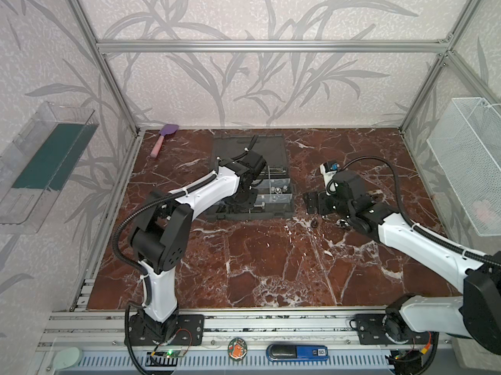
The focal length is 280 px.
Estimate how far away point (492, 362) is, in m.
0.68
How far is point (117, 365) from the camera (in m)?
0.71
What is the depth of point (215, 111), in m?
1.22
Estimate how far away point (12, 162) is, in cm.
66.2
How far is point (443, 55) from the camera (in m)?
0.98
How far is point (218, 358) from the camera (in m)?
0.72
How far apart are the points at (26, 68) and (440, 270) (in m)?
1.01
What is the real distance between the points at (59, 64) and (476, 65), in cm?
125.8
